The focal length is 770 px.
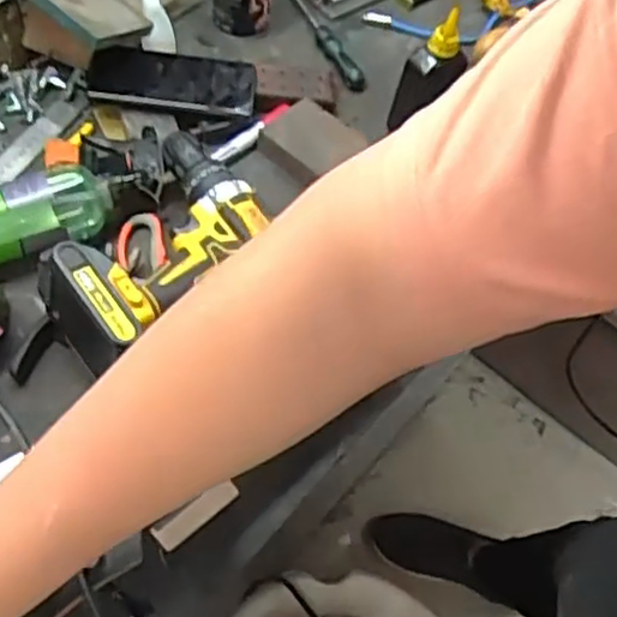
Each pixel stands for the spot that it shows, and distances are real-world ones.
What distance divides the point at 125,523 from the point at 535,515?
117.3 centimetres

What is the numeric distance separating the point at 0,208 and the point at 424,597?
39.50 inches

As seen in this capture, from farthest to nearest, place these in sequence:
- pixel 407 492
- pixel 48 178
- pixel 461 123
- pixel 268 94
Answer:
pixel 407 492 → pixel 268 94 → pixel 48 178 → pixel 461 123

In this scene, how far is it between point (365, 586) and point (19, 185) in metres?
0.568

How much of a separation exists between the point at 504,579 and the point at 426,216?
1113 mm

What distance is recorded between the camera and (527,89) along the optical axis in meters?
0.267

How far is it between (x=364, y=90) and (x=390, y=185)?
1.829 ft

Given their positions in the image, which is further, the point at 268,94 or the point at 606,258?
the point at 268,94

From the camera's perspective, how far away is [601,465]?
139.6 cm

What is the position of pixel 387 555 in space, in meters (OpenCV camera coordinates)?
(0.136, 0.433, 1.358)

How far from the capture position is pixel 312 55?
849mm

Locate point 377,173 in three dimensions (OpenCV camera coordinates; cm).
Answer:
(2.7, -5.5, 31.9)

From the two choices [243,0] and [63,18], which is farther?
[243,0]

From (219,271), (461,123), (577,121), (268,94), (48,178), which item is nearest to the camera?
(577,121)

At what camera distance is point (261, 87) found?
2.611ft

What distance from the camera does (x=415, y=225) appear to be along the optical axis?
0.292 m

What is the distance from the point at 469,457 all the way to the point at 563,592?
575 millimetres

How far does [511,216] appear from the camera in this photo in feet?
0.892

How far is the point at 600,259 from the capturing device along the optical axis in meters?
0.271

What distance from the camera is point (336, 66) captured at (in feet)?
2.783

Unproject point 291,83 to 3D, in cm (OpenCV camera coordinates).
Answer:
(-2.0, -23.4, 81.3)

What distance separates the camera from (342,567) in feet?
4.462

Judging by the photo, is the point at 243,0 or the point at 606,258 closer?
the point at 606,258
